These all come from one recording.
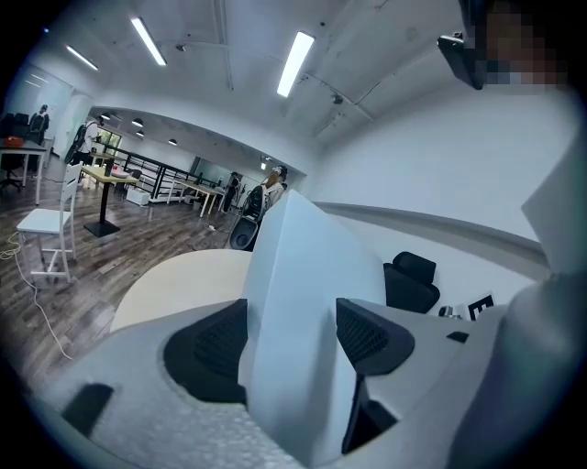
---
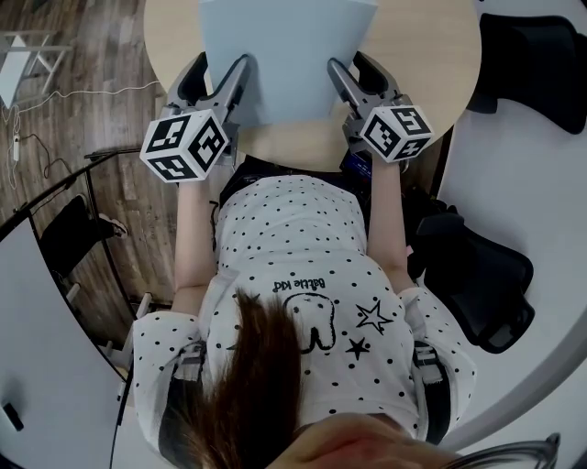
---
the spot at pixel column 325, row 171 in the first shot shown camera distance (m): 2.8
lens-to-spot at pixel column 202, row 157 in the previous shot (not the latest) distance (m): 4.0
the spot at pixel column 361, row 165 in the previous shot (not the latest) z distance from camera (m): 1.7
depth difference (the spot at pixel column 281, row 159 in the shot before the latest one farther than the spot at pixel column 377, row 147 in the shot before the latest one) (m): 1.6
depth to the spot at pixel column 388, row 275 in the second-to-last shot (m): 1.0
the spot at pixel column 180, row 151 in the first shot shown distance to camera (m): 3.9
